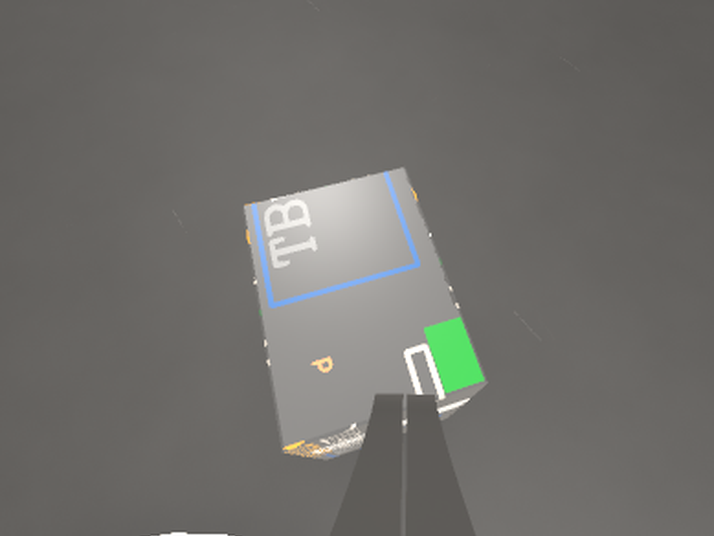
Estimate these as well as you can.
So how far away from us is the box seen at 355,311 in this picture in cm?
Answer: The depth is 12.8 centimeters.
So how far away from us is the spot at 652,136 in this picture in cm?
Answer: The depth is 25.3 centimeters.
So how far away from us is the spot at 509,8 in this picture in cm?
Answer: The depth is 30.3 centimeters.
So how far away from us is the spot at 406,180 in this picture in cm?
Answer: The depth is 14.3 centimeters.
